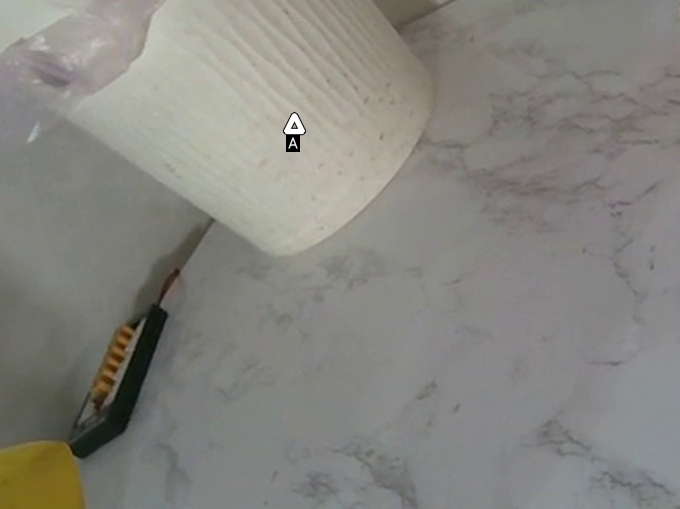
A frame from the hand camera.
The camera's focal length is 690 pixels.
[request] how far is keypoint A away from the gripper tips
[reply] 42.4 centimeters
